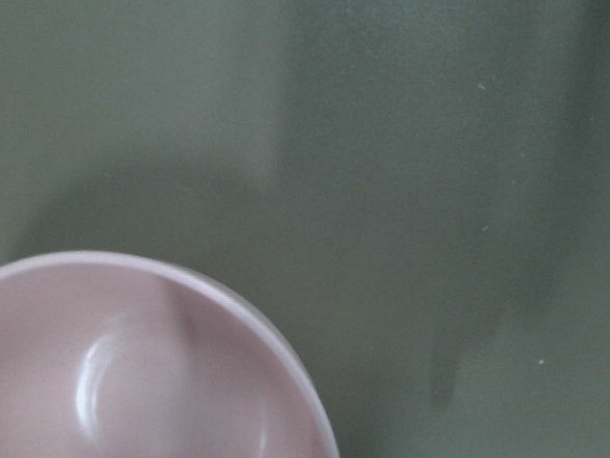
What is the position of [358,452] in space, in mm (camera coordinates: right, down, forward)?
(20, 85, 182)

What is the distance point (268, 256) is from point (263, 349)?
0.034m

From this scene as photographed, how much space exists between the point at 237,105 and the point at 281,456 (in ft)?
0.419

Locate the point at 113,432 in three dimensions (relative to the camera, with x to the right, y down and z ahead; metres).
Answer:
(-0.073, 0.078, 0.183)

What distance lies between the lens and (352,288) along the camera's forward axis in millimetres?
178

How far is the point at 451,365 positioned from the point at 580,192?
0.077m

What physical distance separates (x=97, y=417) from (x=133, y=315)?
44 mm

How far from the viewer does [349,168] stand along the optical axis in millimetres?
174

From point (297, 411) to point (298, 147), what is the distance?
9.3 centimetres

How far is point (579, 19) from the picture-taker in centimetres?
16.5

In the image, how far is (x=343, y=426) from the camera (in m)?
0.181

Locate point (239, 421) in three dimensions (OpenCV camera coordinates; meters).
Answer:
(-0.025, 0.072, 0.180)

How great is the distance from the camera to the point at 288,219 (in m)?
0.177

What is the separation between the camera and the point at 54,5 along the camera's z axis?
177 millimetres

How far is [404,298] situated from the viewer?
176 millimetres

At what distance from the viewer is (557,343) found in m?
0.174

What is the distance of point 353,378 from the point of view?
7.09 inches

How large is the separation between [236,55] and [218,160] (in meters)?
0.039
